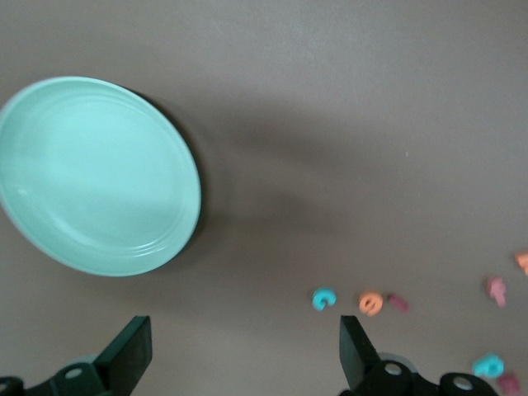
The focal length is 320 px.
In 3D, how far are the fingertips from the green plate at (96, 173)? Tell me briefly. 239 millimetres from the fingertips.
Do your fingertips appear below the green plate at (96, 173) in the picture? Yes.
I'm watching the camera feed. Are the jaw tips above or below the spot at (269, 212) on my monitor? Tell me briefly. In the image, the jaw tips are below the spot at (269, 212).
